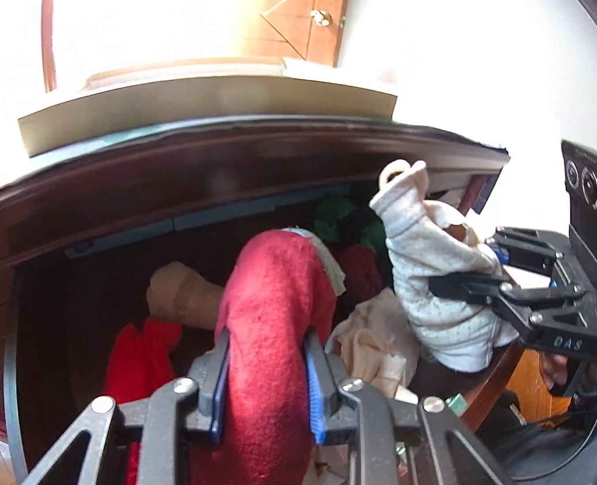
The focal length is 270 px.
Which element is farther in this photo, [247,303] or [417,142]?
[417,142]

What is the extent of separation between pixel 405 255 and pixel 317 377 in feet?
0.343

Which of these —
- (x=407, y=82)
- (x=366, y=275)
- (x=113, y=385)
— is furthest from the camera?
(x=407, y=82)

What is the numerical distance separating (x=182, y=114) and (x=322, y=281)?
11.9 centimetres

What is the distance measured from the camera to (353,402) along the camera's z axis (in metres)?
0.069

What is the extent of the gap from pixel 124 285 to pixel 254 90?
19.9 cm

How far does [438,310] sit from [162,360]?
180mm

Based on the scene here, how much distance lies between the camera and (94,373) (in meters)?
0.144

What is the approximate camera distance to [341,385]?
7.5 cm

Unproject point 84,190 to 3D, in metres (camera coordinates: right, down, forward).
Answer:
(-0.100, -0.028, 0.097)

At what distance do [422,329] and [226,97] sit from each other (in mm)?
191

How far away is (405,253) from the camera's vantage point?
0.156 metres

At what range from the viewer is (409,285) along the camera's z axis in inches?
6.39

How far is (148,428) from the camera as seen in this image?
4.8 cm

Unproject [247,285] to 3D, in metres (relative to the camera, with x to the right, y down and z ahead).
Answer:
(-0.020, 0.016, 0.102)

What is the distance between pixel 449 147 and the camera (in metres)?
0.255

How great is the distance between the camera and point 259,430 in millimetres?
66

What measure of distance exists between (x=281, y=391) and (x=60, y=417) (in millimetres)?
169

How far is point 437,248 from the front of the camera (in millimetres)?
145

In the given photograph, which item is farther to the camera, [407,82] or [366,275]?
[407,82]

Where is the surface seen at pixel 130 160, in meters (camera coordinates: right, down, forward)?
(-0.077, -0.041, 0.105)

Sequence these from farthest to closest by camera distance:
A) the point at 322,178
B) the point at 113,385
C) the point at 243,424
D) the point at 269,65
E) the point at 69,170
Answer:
the point at 269,65 > the point at 322,178 > the point at 113,385 > the point at 69,170 > the point at 243,424

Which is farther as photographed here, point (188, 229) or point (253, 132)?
point (188, 229)
